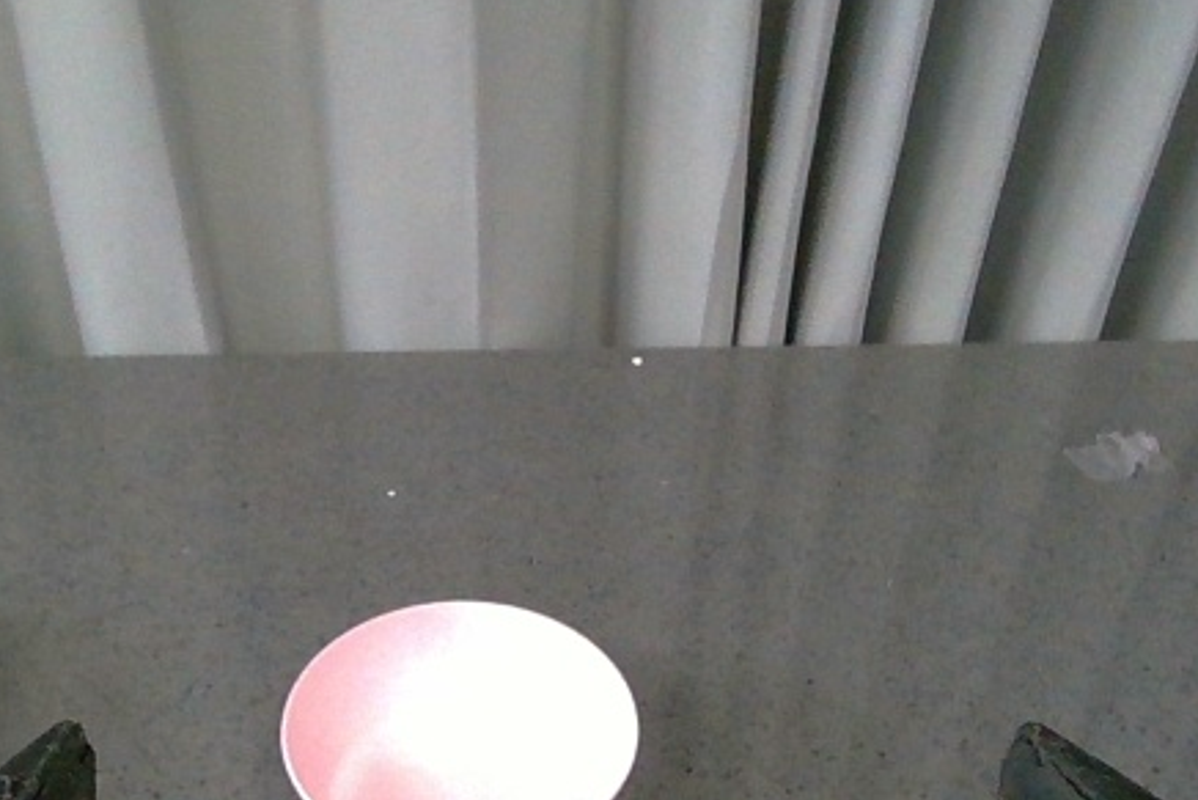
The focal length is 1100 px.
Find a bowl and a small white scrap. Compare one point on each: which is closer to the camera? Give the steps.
Bowl: at (460, 735), depth ≈ 41.7 cm
Small white scrap: at (1119, 454), depth ≈ 60.8 cm
Depths: 41.7 < 60.8
Closer: bowl
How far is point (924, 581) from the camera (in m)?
0.510
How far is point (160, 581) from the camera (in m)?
0.517
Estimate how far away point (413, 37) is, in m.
0.614
